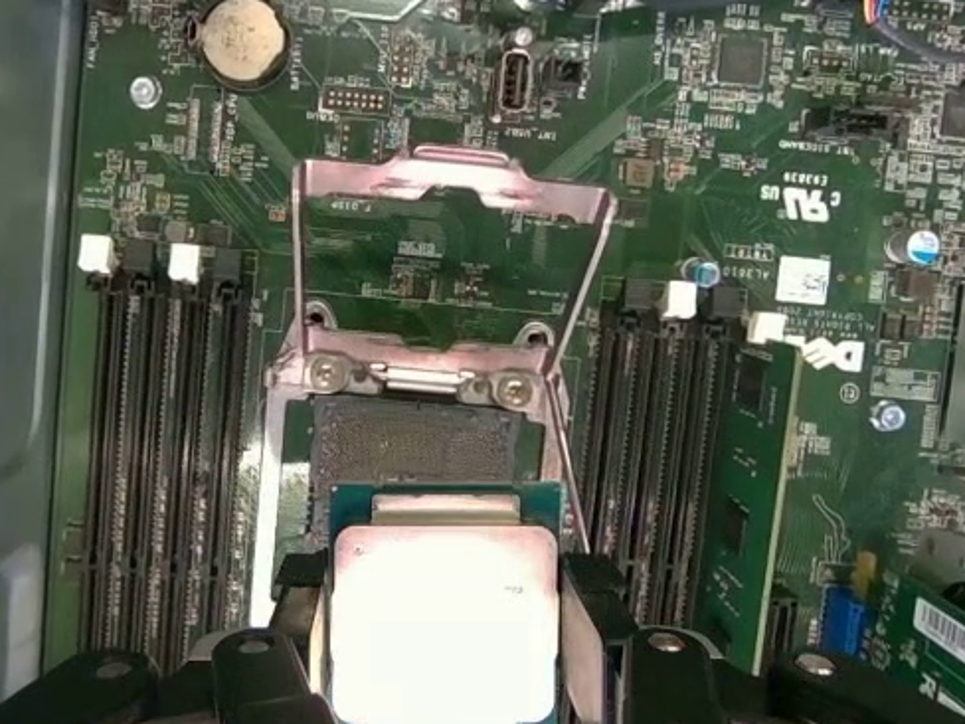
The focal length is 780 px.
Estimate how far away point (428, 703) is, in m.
0.144
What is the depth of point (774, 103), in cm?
19.8
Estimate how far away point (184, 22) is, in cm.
19.4
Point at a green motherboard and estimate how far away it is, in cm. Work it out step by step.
Pixel: (772, 149)
Edge pixels: (70, 293), (958, 298)
Span in the image = √((958 - 70)² + (298 - 293)²) = 888 px
Real span ≈ 22.8 cm
Distance from the camera = focal length · real span / span in the image = 780 · 22.8 / 888 = 20.0 cm
